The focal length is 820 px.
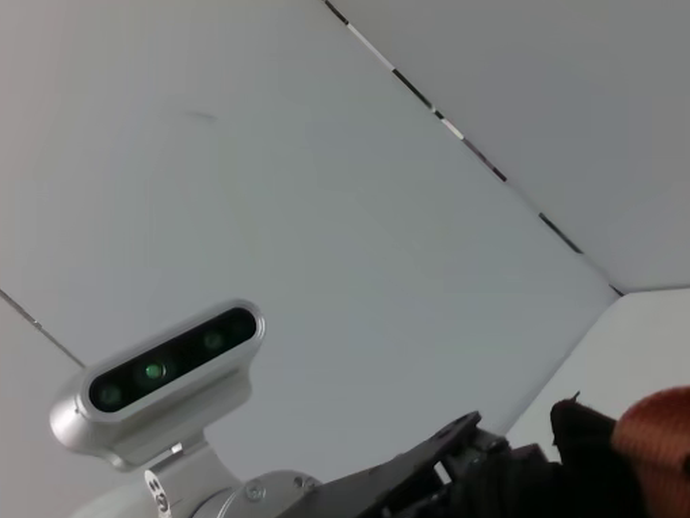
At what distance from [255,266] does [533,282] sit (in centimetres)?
28.3

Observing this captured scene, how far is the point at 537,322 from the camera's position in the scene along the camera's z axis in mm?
831

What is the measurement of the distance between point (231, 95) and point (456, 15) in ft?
0.761

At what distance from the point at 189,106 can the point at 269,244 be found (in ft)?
0.489

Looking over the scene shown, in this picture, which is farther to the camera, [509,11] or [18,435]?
[18,435]

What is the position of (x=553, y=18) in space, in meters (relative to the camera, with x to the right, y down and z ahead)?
(0.149, -0.172, 0.585)

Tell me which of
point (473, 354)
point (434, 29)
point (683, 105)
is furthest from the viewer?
point (473, 354)

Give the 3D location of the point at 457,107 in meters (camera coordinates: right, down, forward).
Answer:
(0.108, -0.145, 0.783)

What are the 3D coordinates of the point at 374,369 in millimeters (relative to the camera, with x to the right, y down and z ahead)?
(29, 107, 792)

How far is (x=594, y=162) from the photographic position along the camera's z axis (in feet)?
2.265

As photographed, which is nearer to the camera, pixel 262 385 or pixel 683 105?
pixel 683 105

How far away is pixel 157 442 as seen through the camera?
0.949 feet

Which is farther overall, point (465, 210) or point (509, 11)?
point (465, 210)

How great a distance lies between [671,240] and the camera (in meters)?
0.700

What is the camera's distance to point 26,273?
0.730m

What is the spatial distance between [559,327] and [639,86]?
1.055ft

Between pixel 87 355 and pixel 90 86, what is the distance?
244 millimetres

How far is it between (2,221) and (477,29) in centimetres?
44.0

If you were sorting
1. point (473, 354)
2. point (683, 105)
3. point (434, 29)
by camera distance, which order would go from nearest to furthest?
point (683, 105)
point (434, 29)
point (473, 354)

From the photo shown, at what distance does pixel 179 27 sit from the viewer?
0.772 metres

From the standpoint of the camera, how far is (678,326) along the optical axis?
2.303 feet

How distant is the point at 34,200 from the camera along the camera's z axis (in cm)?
73.6

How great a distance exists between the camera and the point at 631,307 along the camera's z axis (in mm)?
801
